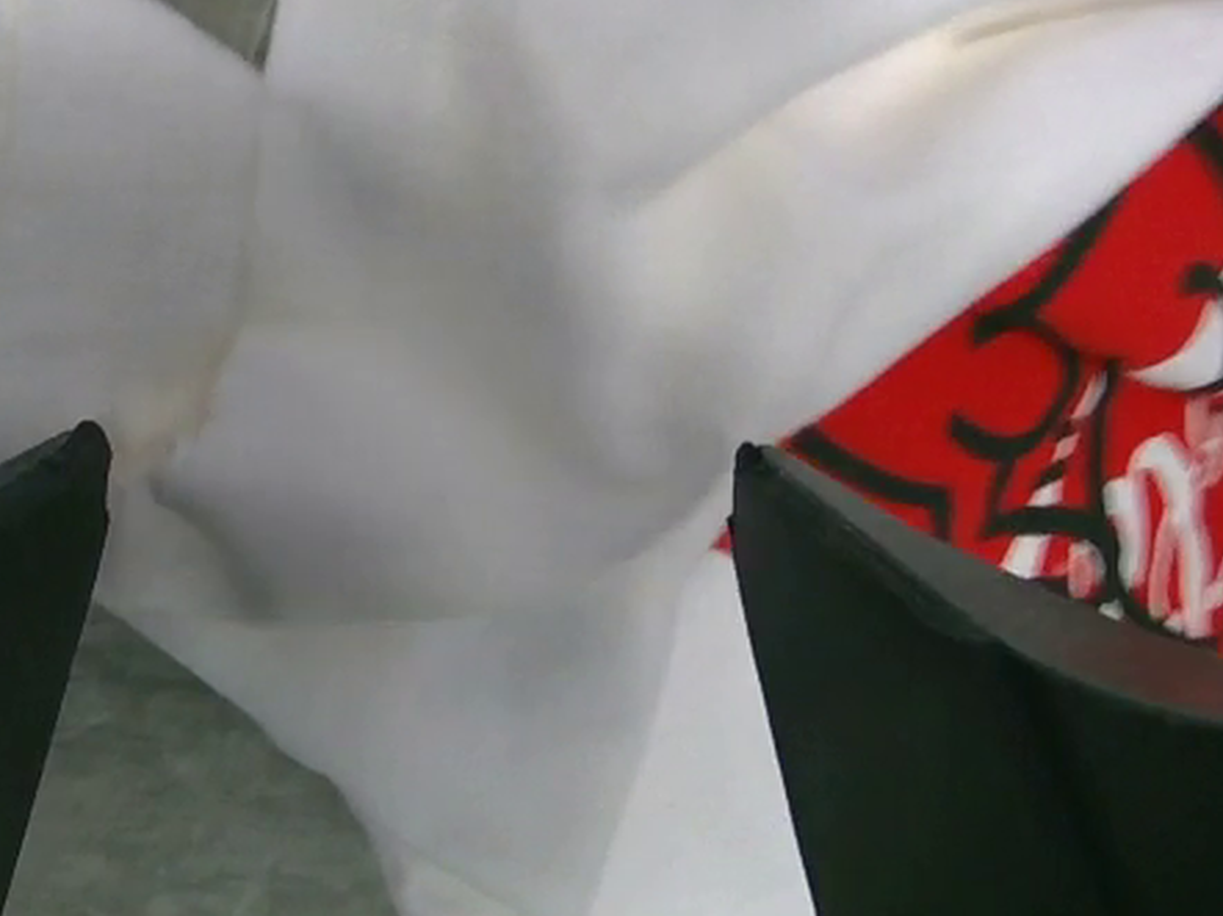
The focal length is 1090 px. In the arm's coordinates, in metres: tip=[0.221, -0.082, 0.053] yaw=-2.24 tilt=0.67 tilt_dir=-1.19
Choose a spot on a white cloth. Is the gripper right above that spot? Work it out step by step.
White cloth: at (731, 9)
Spot straight below the gripper: (359, 390)
Error right in the image ~ 0.057 m
Error up in the image ~ 0.059 m
Image right, in the arm's axes = (cos(yaw), sin(yaw)) = (cos(-2.24), sin(-2.24)) = (-0.620, -0.784)
Image up, in the arm's axes = (-sin(yaw), cos(yaw)) = (0.784, -0.620)
Move = error right * image right + error up * image up = 0.057 * (-0.620, -0.784) + 0.059 * (0.784, -0.620) = (0.011, -0.081) m
Goal = tip + move = (0.221, -0.082) + (0.011, -0.081) = (0.232, -0.163) m
Distance to move = sqrt(0.011**2 + (-0.081)**2) = 0.082 m
Lined up (within 0.02 m)? 0.082 >= 0.02, so no
